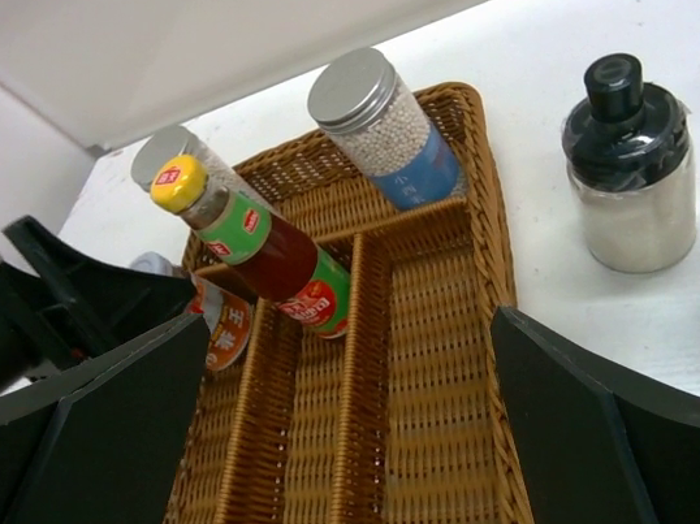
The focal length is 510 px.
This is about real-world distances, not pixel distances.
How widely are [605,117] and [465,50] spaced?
0.318m

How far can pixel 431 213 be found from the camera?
0.358 meters

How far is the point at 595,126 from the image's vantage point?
0.832 feet

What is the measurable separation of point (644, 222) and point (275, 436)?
0.281 m

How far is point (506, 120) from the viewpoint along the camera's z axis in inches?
17.53

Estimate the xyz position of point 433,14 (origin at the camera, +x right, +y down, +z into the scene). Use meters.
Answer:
(0.101, -0.297, 0.605)

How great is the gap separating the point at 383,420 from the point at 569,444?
10.41 inches

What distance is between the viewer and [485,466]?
30.3cm

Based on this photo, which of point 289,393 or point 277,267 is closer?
point 277,267

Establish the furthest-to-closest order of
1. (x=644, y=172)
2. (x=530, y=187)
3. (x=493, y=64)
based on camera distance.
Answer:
(x=493, y=64)
(x=530, y=187)
(x=644, y=172)

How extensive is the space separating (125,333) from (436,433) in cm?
20.5

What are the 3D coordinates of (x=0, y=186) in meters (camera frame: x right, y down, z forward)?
(-0.551, -0.119, 0.813)

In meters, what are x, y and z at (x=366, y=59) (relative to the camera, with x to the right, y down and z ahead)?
(0.010, -0.124, 0.310)

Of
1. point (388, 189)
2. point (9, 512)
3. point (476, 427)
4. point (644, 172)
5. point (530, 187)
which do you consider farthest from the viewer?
point (530, 187)

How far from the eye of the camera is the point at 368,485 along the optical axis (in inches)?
12.27

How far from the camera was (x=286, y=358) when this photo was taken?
40.9 centimetres

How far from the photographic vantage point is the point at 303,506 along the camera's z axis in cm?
35.3

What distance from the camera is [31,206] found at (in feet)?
2.797

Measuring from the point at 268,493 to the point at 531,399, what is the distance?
29.0cm

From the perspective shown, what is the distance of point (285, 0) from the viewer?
0.622 meters

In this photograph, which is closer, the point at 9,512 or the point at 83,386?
the point at 9,512

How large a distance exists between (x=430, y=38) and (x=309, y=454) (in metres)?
0.453

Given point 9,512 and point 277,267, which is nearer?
point 9,512
